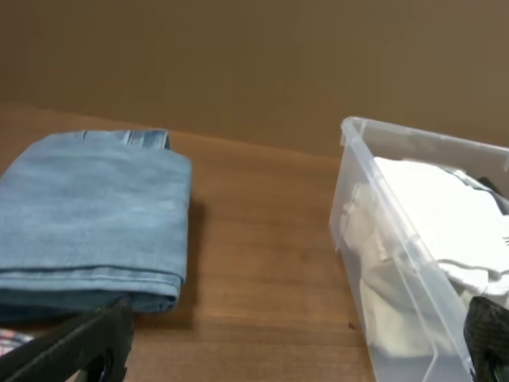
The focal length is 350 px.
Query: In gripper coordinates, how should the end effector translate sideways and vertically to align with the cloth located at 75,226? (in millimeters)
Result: left: 187, down: 78
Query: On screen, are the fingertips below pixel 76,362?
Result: no
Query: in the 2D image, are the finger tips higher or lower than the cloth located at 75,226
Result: lower
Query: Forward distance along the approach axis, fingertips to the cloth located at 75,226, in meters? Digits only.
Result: 0.169
